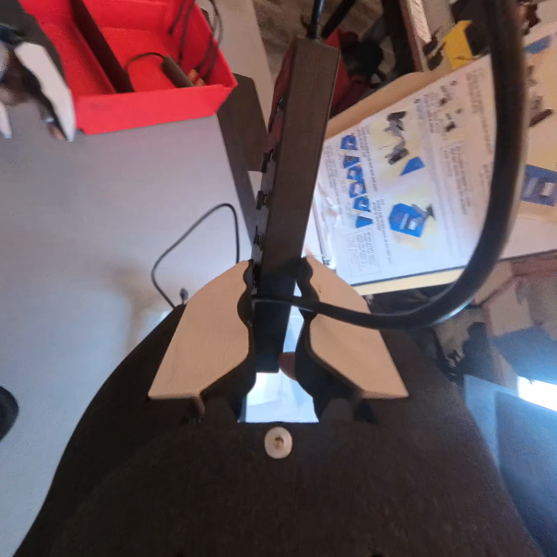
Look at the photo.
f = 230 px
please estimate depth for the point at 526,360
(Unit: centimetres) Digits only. 33.3
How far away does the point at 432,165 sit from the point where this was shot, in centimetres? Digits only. 36.7
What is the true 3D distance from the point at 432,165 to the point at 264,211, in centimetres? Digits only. 37.5
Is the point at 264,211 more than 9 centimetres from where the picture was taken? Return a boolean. true
